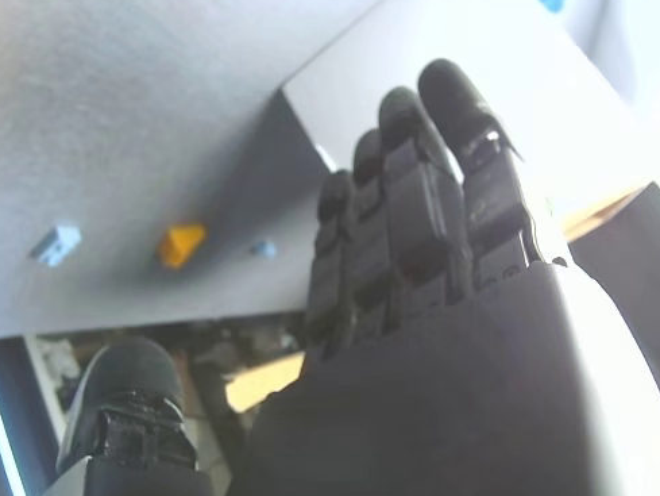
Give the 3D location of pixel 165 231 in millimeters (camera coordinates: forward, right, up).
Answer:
(381, -138, 13)

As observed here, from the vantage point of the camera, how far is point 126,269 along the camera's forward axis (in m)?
0.41

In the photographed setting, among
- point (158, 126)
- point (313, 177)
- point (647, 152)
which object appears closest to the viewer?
point (647, 152)

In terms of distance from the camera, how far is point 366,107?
0.849 feet

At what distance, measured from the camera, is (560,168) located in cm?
21.0

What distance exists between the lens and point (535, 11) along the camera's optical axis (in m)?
0.23

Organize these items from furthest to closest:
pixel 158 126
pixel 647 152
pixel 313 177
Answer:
1. pixel 313 177
2. pixel 158 126
3. pixel 647 152

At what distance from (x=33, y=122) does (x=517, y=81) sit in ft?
0.80

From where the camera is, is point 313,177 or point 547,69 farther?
point 313,177

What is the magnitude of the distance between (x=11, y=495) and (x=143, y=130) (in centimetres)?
50.8

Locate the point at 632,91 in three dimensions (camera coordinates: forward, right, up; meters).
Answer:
(0.442, 0.307, 0.159)

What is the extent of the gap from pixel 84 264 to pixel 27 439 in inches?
14.40

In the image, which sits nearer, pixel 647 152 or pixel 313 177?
pixel 647 152

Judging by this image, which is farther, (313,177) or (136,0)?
(313,177)

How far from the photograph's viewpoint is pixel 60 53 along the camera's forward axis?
20.4 centimetres

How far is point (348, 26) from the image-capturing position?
26.9 centimetres

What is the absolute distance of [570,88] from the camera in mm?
213

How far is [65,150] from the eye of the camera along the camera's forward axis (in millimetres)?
255

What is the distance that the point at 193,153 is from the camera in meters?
0.31

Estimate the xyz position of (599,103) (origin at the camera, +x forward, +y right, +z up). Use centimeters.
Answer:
(20.7, 12.8, 6.8)

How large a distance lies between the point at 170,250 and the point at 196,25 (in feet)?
0.70

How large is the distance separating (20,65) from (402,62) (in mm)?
186

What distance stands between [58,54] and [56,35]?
10 mm
